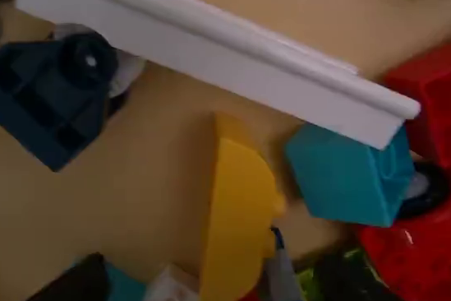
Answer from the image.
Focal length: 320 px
### Is the white rail block at x=205, y=43 sitting left or right of the teal block at x=341, y=172 in the photo?
left

### Moving the curved yellow block at x=237, y=218 toward the teal block at x=341, y=172: is that a move to the left or to the right in this view?
right

### The direction from the curved yellow block at x=237, y=218 to the teal block at x=341, y=172 in the image: down or up?
up

### To bring the teal block at x=341, y=172 over to the white rail block at x=205, y=43, does the robot need to move it down or up in the image?
up

